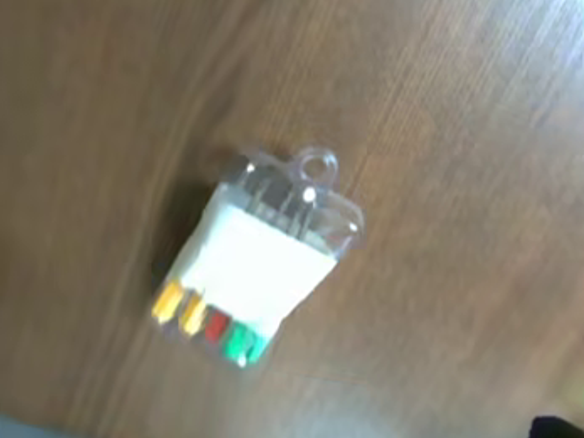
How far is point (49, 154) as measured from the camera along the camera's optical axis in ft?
0.864

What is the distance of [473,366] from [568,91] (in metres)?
0.165

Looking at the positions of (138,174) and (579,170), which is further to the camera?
(579,170)

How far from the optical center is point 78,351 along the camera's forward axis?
307 millimetres

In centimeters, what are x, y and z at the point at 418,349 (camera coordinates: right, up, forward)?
(7.5, -7.8, 33.0)

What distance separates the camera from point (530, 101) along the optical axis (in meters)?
0.279

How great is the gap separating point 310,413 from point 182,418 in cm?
8.0

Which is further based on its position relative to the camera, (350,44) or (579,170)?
(579,170)

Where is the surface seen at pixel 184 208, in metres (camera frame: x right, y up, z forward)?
(-0.056, 0.006, 0.281)

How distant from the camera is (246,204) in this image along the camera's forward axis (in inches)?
10.21

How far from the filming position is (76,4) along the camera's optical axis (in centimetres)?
24.0

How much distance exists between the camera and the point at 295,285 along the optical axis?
0.262m

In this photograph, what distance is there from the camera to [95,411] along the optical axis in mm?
324

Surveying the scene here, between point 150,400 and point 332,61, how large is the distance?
222 millimetres

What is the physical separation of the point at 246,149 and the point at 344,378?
15.5 centimetres

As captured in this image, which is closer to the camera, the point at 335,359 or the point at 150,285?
the point at 150,285

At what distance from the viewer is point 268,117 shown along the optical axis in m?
0.268

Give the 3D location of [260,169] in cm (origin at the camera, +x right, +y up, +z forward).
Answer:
(-1.7, 2.5, 27.7)

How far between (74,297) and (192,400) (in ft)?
0.316

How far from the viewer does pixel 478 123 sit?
281 millimetres

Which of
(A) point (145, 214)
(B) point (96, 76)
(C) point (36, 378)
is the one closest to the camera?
(B) point (96, 76)

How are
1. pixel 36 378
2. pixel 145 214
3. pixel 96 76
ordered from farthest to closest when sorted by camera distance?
pixel 36 378 → pixel 145 214 → pixel 96 76

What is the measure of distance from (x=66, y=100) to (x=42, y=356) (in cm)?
15.1
